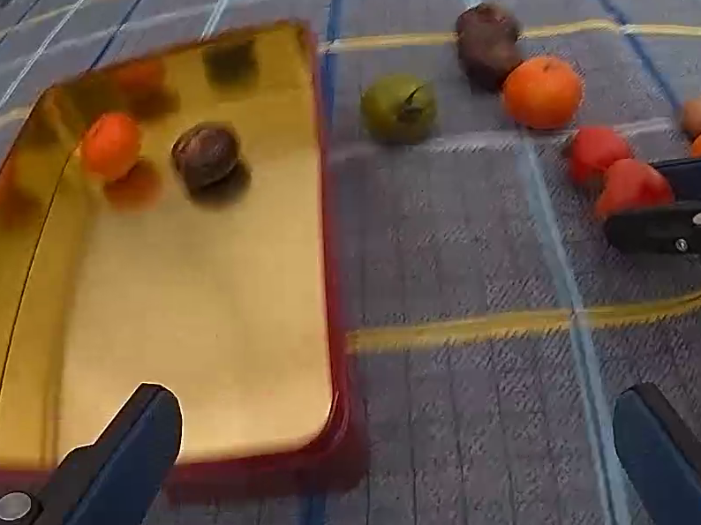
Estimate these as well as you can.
### Could you tell me the width of the green fruit near [399, 109]?
roughly 3.8cm

### Figure out whether the dark brown fruit near [206, 157] or the red toffee tin is nearer the camera.
the red toffee tin

### the depth at the green fruit near [399, 109]?
roughly 25.7cm

